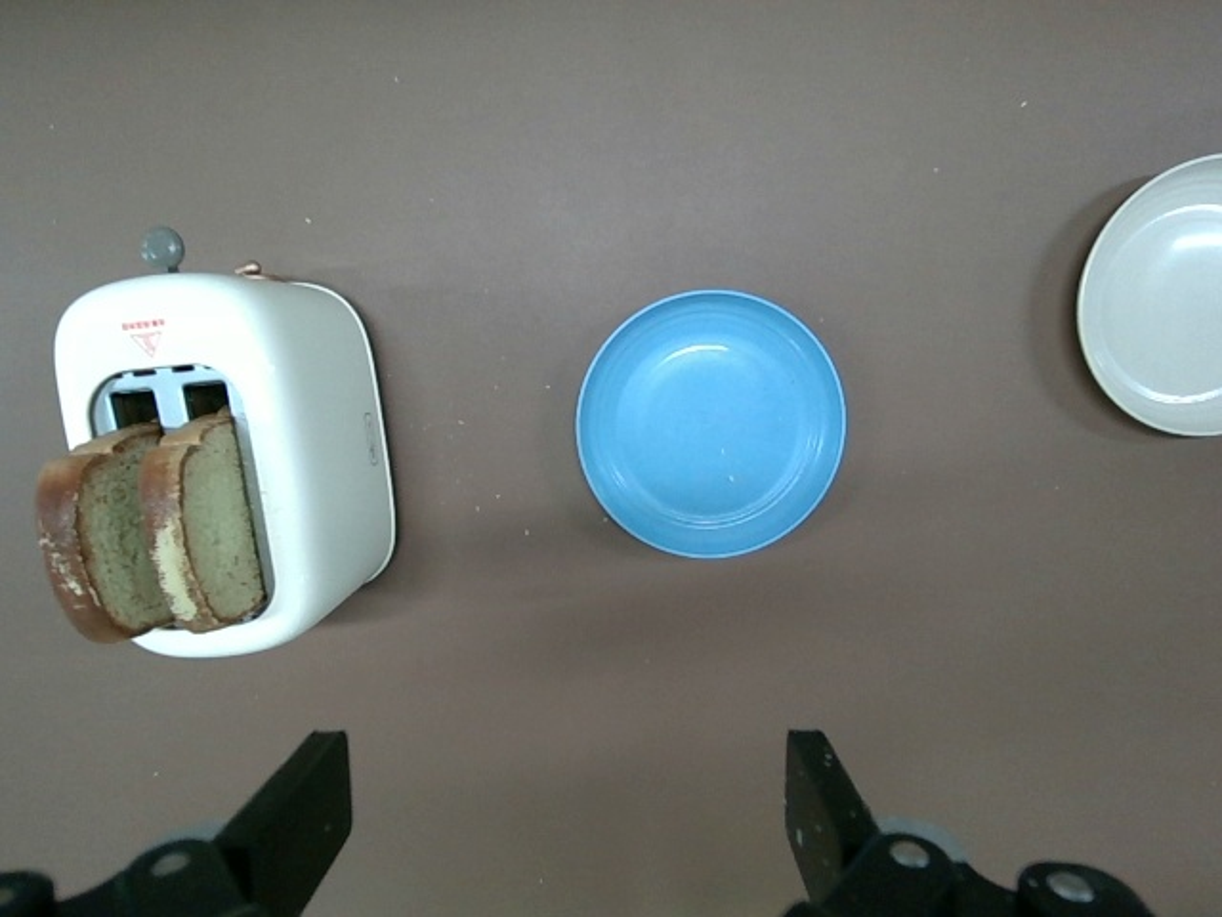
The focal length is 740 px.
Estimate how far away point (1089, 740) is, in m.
0.606
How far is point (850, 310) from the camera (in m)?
0.555
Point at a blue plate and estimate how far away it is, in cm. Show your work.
Position in the image: (711, 405)
Opposite edges: (577, 424), (844, 424)
Span in the image = 844 - 577 = 267 px
Actual span ≈ 19.8 cm
Depth = focal length × actual span / span in the image = 740 × 19.8 / 267 = 54.9 cm
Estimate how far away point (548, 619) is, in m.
0.595
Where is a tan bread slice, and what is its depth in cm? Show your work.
Position in the image: (90, 520)
Opposite edges: (97, 439), (108, 641)
Span in the image = √((108 - 97)² + (641 - 439)²) = 202 px
Actual span ≈ 10.3 cm
Depth = focal length × actual span / span in the image = 740 × 10.3 / 202 = 37.7 cm
